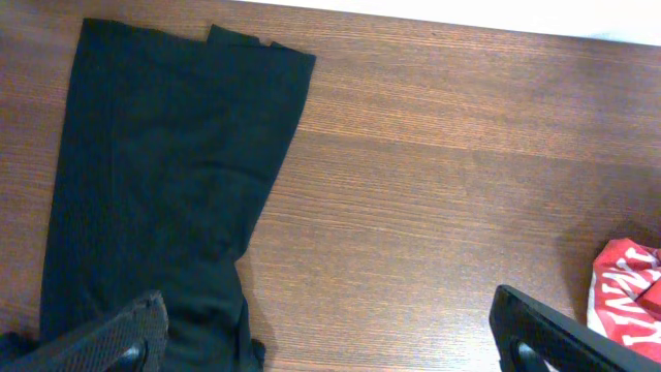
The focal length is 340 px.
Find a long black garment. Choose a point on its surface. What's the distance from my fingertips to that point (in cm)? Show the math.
Where the fingertips would meet: pixel (328, 305), depth: about 9.5 cm
Long black garment: pixel (155, 186), depth: about 36.1 cm
Ahead = object depth - fingertip depth = 36.1 - 9.5 = 26.6 cm
Right of the fingertips: about -18.9 cm
Down from the fingertips: about -3.3 cm
Distance = sqrt(ahead^2 + right^2 + down^2) = sqrt(26.6^2 + (-18.9)^2 + (-3.3)^2) = 32.8 cm
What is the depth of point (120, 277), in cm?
34.7
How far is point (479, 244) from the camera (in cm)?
37.0
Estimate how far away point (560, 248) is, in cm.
37.2
